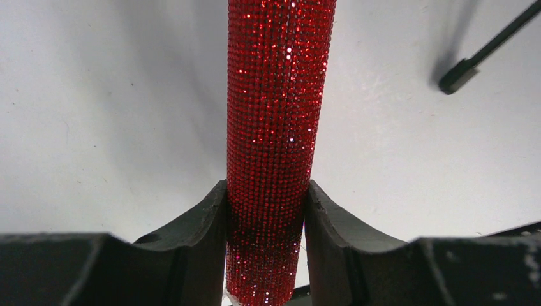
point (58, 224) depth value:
21 centimetres
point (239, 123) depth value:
10 centimetres
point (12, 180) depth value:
20 centimetres
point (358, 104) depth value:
18 centimetres
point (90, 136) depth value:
19 centimetres
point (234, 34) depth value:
9 centimetres
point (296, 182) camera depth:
11 centimetres
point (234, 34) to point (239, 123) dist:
3 centimetres
